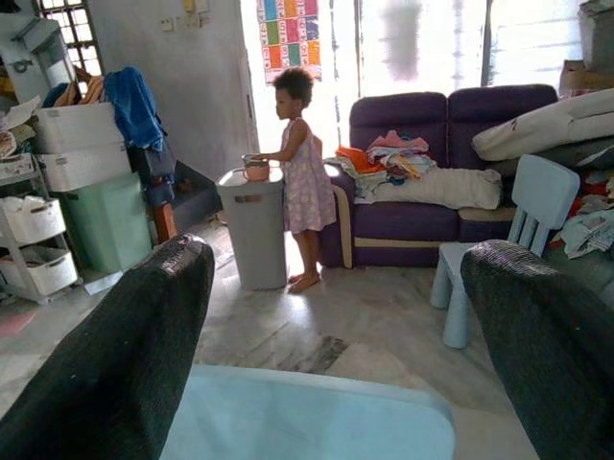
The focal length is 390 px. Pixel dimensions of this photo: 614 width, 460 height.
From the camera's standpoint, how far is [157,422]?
0.224 ft

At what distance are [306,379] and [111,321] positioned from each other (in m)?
0.422

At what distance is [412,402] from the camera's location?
0.415 m

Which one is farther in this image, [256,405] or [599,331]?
[256,405]

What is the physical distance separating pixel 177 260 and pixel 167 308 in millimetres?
15

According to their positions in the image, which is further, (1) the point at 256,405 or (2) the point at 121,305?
(1) the point at 256,405

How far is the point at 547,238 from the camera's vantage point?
4.347 feet

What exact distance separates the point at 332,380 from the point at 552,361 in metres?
0.414

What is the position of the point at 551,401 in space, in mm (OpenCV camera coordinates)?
(43, 31, 69)

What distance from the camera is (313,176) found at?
1.855 m

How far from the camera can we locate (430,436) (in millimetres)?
406

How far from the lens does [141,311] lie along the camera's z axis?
2.62 inches

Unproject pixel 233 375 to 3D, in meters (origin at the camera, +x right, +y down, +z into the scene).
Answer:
(-0.091, 0.179, 0.473)

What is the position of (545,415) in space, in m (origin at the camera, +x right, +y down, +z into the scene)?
(0.043, 0.034, 0.071)

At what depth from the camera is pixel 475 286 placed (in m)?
0.097

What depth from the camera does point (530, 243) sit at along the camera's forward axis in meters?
1.423

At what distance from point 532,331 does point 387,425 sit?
0.397m

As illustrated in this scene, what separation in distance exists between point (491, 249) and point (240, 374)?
0.435m

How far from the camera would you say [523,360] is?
0.077 meters
